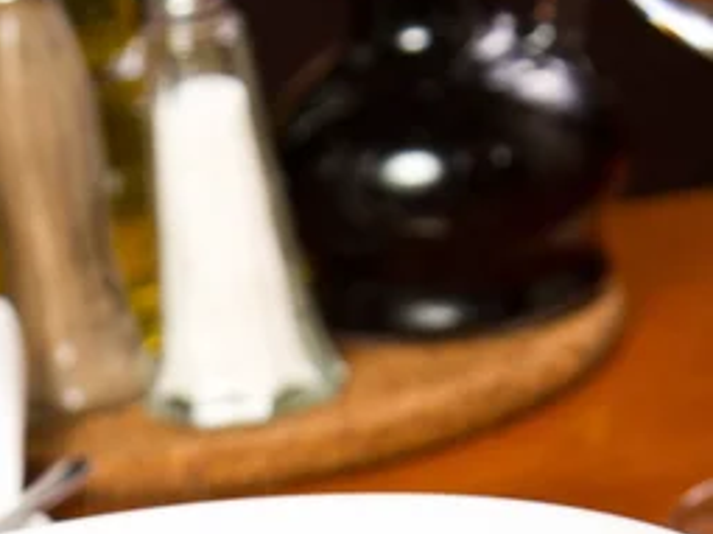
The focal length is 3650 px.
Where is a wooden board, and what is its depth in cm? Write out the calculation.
Position in the image: (345, 423)
Edge pixels: (32, 462), (613, 339)
Size in pixels = sqrt((613 - 32)^2 + (462 - 339)^2) = 594 px
Real size ≈ 16.2 cm
Distance from the camera = focal length * real size / size in pixels = 3650 * 16.2 / 594 = 99.5 cm
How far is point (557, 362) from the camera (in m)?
1.026
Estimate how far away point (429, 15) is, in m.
1.044
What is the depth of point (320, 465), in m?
0.984
